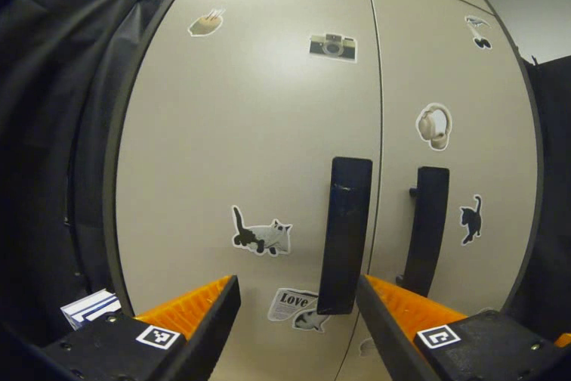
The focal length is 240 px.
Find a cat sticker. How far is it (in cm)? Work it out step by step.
Position in the image: (263, 235)
Edges: (233, 226), (290, 245)
Size in the image = sqrt((290 - 233)^2 + (245 - 226)^2) = 60 px
Real size ≈ 4.8 cm
Depth = focal length * real size / size in the image = 240 * 4.8 / 60 = 19.2 cm
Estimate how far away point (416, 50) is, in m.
0.198
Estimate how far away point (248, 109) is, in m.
0.190
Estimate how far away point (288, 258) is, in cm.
18.3
